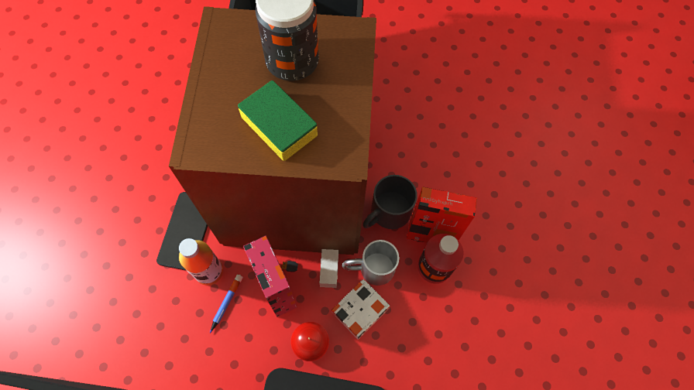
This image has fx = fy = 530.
<question>Is the bottle at column 440, row 258 at less than 2 m from the camera? Write 1 for yes and 0 for no.</question>
<answer>1</answer>
<question>The point at column 189, row 145 or the mug at column 376, row 261: which one is nearer the camera? Reply in plain English.</question>
<answer>The point at column 189, row 145, by the look of it.</answer>
<question>Estimate the distance from the camera to the plug at column 290, row 266. [meters] Answer in a sentence.</question>
<answer>The camera is 1.015 m from the plug at column 290, row 266.</answer>
